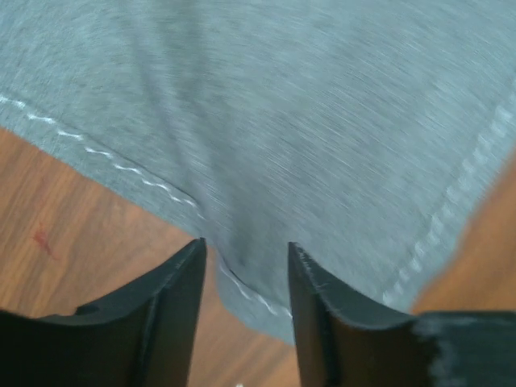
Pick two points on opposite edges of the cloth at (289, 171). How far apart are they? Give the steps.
Physical size: about 30.6 cm
Opposite edges: (78, 171), (497, 171)
Apparent size = 497 - 78 = 419 px
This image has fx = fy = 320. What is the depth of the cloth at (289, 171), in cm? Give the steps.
Depth = focal length * physical size / apparent size = 320 * 30.6 / 419 = 23.4 cm
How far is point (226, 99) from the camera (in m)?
0.219
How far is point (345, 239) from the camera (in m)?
0.234
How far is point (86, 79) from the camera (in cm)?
21.6
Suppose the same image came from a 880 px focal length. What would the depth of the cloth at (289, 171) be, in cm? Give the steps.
Depth = focal length * physical size / apparent size = 880 * 30.6 / 419 = 64.3 cm
